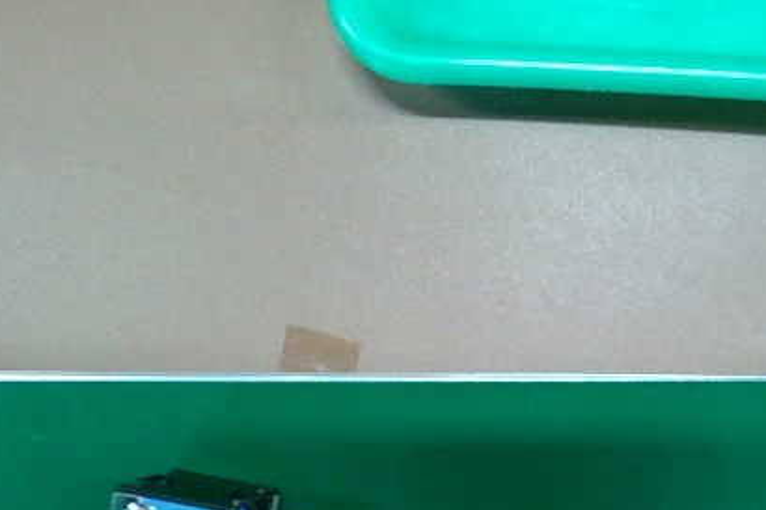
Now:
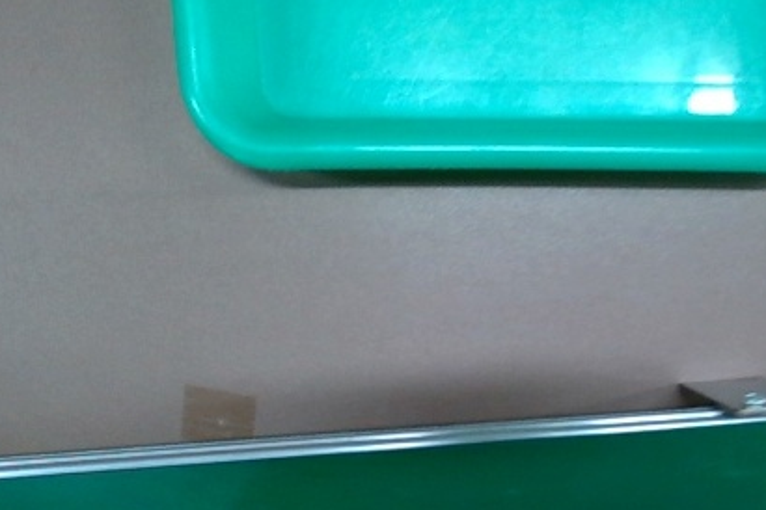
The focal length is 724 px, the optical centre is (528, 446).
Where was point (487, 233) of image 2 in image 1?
[636, 178]
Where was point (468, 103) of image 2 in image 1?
[630, 32]
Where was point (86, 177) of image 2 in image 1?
[213, 93]
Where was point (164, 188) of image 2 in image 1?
[292, 109]
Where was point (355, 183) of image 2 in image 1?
[496, 114]
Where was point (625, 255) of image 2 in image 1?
out of view
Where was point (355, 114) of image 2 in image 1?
[504, 38]
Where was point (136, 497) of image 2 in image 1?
[229, 416]
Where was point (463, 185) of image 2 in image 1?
[614, 122]
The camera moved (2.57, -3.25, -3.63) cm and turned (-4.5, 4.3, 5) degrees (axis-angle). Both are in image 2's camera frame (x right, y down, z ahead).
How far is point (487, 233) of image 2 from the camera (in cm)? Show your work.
Same point in image 1: (636, 178)
Lens distortion: small
Without the rotation = (636, 178) rotated by (4.5, -4.3, -5) degrees = (557, 107)
Disparity in y = 107 - 233 = -126 px
Pixels from centre = 107 - 446 = -339 px
Depth = (focal length · move down - pixels from centre · move ahead) / disparity = (724 · (-3.25) - (-339) · (-3.63)) / (-126) = (-2353 - 1230.57) / (-126) = -3583.57 / (-126) = 28.4 cm
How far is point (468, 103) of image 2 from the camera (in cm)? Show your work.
Same point in image 1: (630, 32)
Lens distortion: small
Without the rotation = (630, 32) rotated by (4.5, -4.3, -5) degrees = (538, -50)
Disparity in y = -50 - 103 = -153 px
Pixels from centre = -50 - 446 = -496 px
Depth = (focal length · move down - pixels from centre · move ahead) / disparity = (724 · (-3.25) - (-496) · (-3.63)) / (-153) = (-2353 - 1800.48) / (-153) = -4153.48 / (-153) = 27.1 cm
